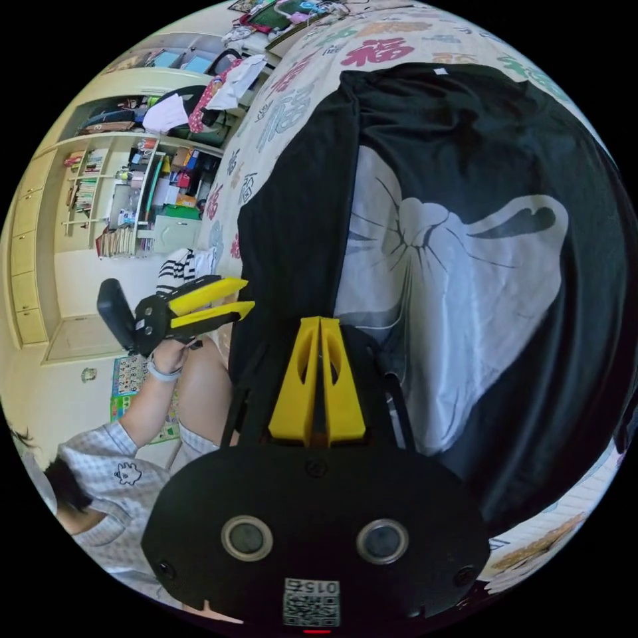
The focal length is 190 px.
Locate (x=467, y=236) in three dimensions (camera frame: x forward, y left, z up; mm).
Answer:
(102, -106, 64)

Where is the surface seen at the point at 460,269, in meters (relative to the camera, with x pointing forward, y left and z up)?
(0.110, -0.101, 0.040)

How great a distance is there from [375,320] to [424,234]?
0.084 meters

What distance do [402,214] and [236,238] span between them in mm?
330

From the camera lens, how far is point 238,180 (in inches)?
13.52

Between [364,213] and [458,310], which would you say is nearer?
[458,310]

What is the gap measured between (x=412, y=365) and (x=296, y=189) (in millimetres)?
244

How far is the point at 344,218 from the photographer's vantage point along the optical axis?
0.167 metres

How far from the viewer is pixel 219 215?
0.420 m

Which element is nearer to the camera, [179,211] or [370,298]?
[370,298]

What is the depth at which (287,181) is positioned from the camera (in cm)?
21.6

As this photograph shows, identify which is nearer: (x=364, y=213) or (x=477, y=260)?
(x=477, y=260)

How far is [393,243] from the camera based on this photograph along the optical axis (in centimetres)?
14.3

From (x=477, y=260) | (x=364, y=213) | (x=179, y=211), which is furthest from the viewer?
(x=179, y=211)

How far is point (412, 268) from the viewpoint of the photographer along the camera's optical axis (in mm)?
135

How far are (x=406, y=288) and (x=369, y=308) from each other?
3.9 centimetres

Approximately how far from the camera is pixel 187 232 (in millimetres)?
1656

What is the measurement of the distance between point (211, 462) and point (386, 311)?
15.4cm

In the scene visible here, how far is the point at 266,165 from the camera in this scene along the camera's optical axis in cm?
26.2

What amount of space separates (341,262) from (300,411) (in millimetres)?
149

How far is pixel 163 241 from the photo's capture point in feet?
4.993

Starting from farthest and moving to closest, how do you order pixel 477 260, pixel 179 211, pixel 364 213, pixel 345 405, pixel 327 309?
1. pixel 179 211
2. pixel 327 309
3. pixel 364 213
4. pixel 477 260
5. pixel 345 405

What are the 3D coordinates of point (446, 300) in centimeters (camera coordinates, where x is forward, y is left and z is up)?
(12.0, -9.3, 1.8)
